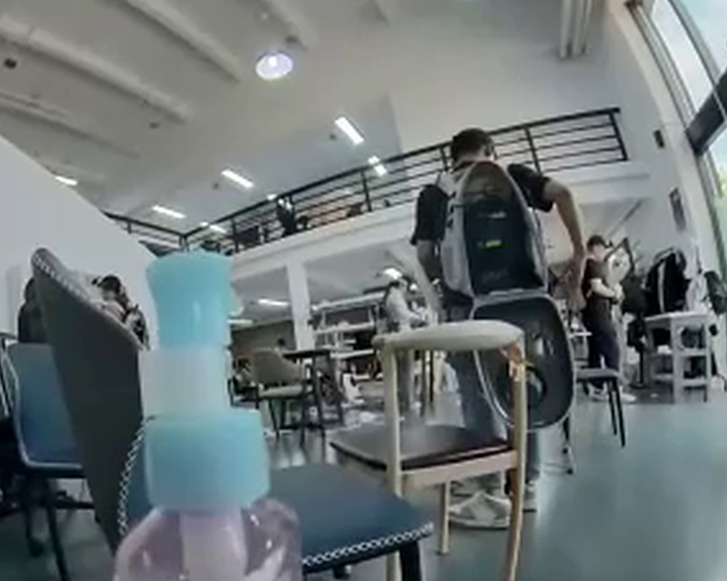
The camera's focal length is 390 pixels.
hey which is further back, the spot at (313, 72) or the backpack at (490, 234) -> The spot at (313, 72) is the more distant one.
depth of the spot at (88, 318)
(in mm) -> That's 316 millimeters.
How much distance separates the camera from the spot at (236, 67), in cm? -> Depth: 631.1 centimeters.
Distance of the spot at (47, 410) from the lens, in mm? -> The depth is 857 millimeters.
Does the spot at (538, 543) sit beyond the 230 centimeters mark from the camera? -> no
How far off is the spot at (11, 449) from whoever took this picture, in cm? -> Roughly 95.6 centimeters from the viewpoint.
